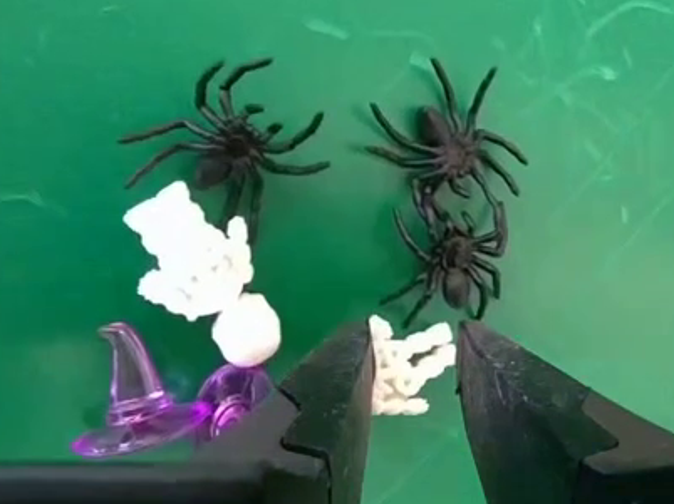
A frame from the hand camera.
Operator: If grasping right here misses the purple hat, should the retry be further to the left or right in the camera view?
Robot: left
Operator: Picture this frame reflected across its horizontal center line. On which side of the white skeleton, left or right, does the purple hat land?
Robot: left
